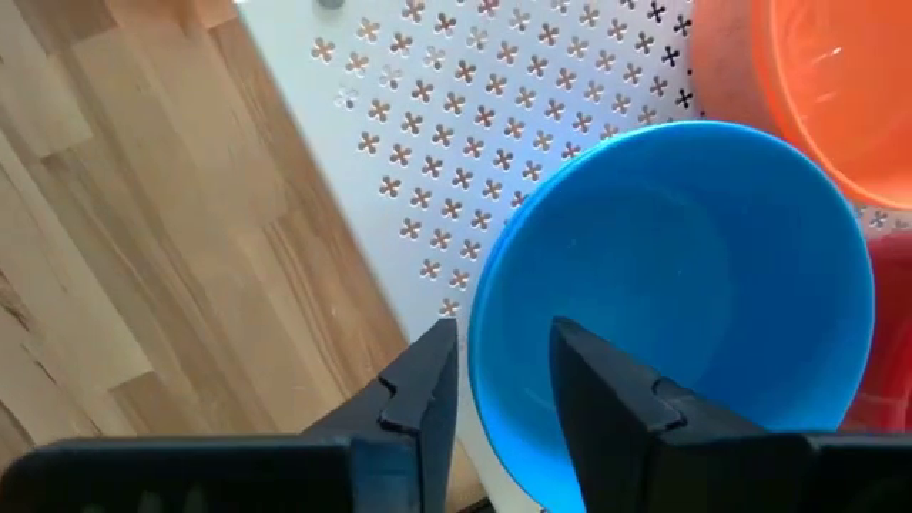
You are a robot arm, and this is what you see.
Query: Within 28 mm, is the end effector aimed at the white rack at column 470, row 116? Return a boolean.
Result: false
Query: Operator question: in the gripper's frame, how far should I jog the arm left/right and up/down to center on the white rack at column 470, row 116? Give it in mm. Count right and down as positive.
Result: -8, -46
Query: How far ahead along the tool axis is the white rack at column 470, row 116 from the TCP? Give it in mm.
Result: 76
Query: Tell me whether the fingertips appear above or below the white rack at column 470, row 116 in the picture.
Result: below
